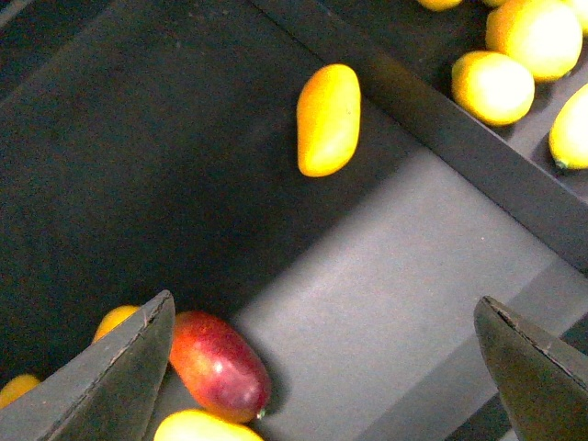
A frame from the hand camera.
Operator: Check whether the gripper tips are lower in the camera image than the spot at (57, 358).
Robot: No
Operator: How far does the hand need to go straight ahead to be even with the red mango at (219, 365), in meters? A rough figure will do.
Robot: 0.12 m
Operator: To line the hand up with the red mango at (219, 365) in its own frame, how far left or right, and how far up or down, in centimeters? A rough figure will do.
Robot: Left by 7 cm, down by 18 cm
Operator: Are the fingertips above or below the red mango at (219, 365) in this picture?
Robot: Above
